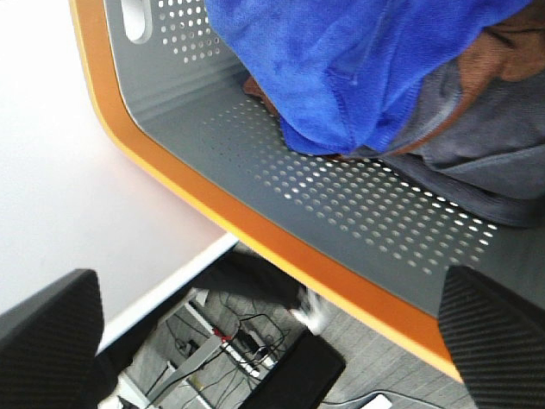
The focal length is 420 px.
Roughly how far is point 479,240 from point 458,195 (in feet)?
0.12

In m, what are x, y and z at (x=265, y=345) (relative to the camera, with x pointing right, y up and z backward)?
(-0.042, -0.807, -2.486)

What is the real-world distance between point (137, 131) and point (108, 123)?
24 mm

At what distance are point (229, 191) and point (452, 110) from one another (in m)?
0.17

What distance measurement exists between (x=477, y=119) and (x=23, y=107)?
38.5 cm

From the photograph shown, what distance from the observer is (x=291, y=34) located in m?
0.32

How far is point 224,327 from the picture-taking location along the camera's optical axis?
272.7cm

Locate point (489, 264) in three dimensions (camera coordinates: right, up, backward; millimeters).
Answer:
(145, -40, -289)

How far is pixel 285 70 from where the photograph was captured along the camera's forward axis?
1.105ft

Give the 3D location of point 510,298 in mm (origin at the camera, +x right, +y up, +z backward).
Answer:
(54, -21, -98)

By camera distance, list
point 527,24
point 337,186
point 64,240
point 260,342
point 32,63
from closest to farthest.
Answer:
point 527,24 < point 64,240 < point 337,186 < point 32,63 < point 260,342

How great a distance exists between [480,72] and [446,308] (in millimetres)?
214

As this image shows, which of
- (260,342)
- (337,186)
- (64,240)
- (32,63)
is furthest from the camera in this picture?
(260,342)

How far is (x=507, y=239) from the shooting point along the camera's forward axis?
304 mm

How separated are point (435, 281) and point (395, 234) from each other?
0.05m

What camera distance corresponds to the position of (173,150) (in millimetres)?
353

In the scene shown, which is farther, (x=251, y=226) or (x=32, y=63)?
(x=32, y=63)

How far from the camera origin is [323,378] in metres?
2.10

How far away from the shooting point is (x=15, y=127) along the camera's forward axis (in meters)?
0.38

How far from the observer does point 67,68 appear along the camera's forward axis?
1.409ft

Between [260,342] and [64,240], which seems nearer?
[64,240]

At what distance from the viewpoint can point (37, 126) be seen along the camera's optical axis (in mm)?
386

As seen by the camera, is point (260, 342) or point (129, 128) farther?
point (260, 342)
